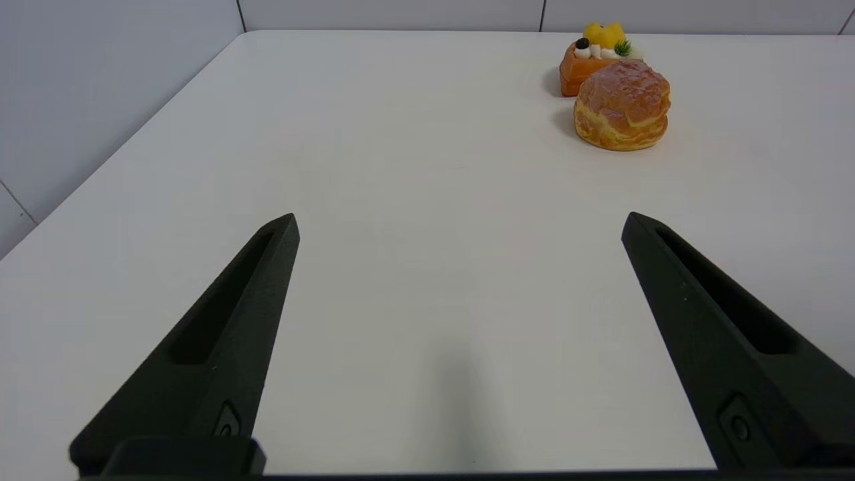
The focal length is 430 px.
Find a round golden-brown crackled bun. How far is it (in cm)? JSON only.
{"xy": [622, 105], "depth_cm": 32.8}
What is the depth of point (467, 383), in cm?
19.8
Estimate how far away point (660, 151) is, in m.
0.35
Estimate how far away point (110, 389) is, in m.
0.20
